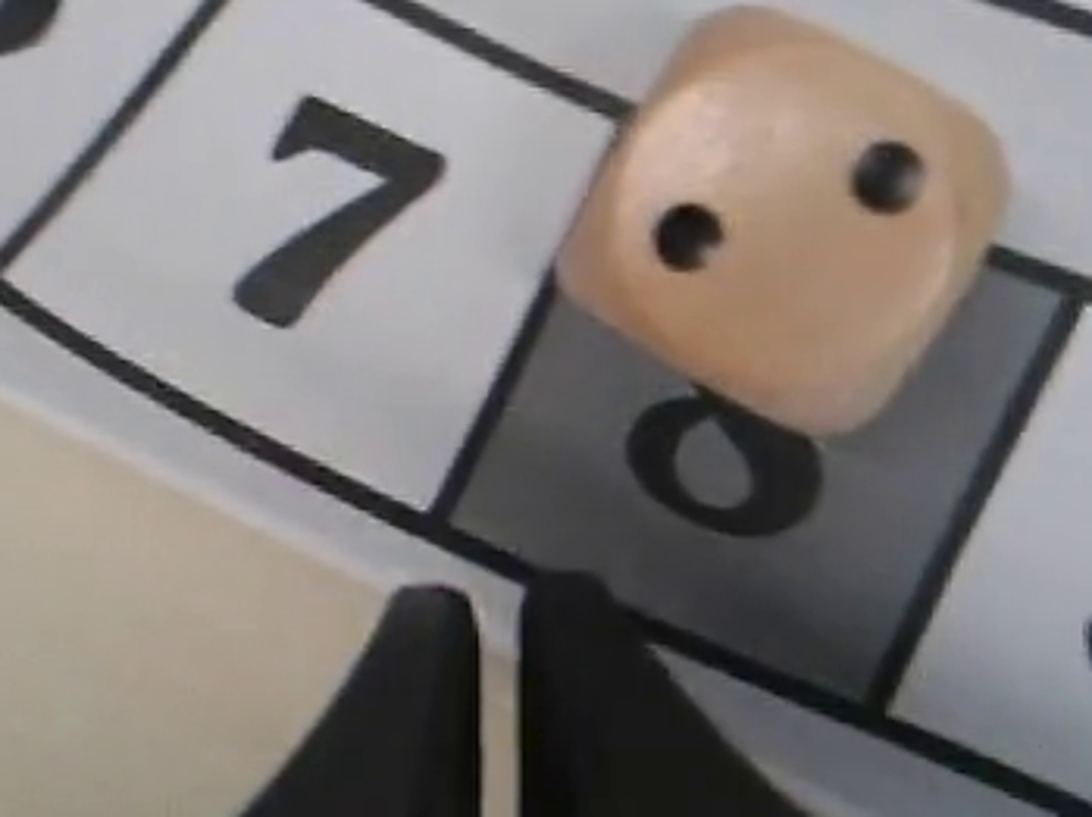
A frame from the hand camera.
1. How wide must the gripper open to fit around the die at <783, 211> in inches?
About 1.2 in.
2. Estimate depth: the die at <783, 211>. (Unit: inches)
It's about 4.8 in away.
